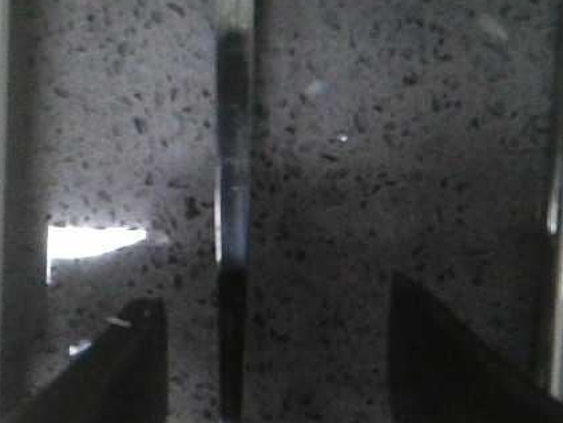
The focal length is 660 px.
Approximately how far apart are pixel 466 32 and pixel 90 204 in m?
0.09

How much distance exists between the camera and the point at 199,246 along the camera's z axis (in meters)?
0.14

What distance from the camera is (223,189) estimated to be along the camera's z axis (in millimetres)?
136

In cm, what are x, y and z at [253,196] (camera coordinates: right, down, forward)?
(-0.6, -0.3, 13.6)

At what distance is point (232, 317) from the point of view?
0.14 metres

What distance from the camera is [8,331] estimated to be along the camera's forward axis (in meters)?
0.14

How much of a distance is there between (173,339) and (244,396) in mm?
19

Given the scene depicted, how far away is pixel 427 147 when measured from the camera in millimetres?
136

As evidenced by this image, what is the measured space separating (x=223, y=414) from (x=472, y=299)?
0.188 feet

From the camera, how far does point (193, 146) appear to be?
13.5 cm

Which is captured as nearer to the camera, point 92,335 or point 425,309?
point 425,309

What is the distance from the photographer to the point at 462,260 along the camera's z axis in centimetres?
13.9

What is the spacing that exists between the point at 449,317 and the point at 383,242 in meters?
0.04

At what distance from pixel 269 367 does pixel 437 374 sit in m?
0.06

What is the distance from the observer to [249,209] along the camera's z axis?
137 mm

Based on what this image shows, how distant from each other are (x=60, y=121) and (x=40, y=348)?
0.05 meters

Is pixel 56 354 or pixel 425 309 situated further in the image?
pixel 56 354

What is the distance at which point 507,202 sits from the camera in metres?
0.14

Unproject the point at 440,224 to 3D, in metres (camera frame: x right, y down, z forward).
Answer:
(0.033, 0.003, 0.138)

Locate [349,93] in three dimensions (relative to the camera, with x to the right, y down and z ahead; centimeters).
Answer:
(1.4, -2.4, 13.4)

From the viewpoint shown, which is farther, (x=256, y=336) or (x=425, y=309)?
(x=256, y=336)
